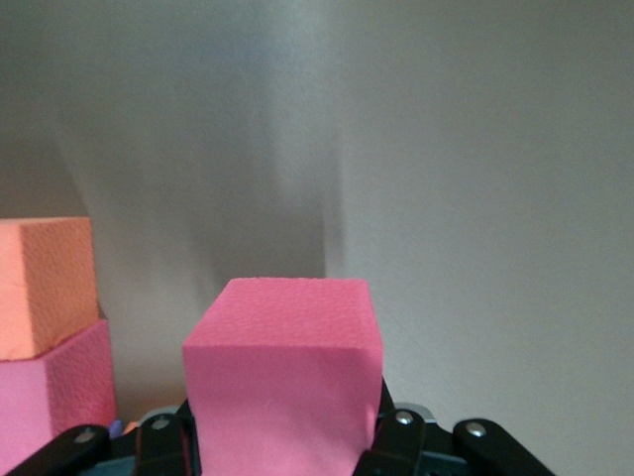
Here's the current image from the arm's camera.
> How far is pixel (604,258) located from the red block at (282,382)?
approx. 24.5 cm
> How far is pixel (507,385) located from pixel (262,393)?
approx. 20.6 cm
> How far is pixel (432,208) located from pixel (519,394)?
approx. 13.7 cm
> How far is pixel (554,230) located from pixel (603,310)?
approx. 6.6 cm
